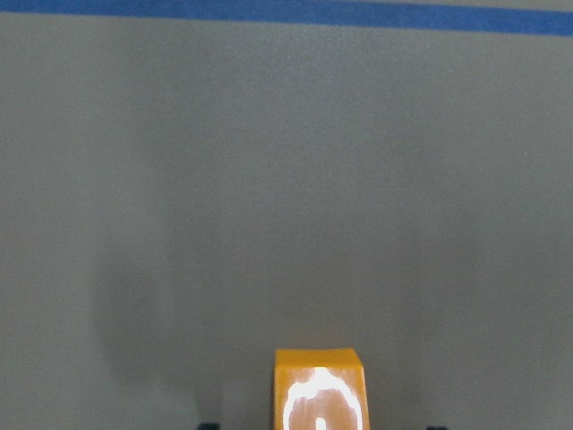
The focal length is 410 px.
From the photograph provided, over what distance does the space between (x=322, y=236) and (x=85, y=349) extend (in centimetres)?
10.3

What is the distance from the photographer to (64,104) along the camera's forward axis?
0.535ft

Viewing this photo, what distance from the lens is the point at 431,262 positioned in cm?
16.5

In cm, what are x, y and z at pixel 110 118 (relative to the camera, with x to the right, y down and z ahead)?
(-7.0, -3.7, 16.3)

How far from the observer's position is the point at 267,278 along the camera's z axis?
164 mm

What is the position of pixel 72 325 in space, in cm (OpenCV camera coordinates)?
(-8.5, 4.4, 16.2)

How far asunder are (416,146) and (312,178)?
0.143 feet

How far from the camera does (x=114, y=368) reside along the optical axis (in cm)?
16.2

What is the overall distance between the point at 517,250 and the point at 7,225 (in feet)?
0.66

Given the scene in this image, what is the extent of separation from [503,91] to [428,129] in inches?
1.34

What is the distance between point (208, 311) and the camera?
163mm

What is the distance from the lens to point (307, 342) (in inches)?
6.45

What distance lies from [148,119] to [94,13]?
0.155 feet

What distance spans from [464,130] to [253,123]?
0.276 feet

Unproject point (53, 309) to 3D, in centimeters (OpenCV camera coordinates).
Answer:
(-9.2, 3.8, 16.2)

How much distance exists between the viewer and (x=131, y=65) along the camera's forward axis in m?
0.16

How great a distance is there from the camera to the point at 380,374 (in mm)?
164

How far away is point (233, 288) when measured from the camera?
16.3 centimetres
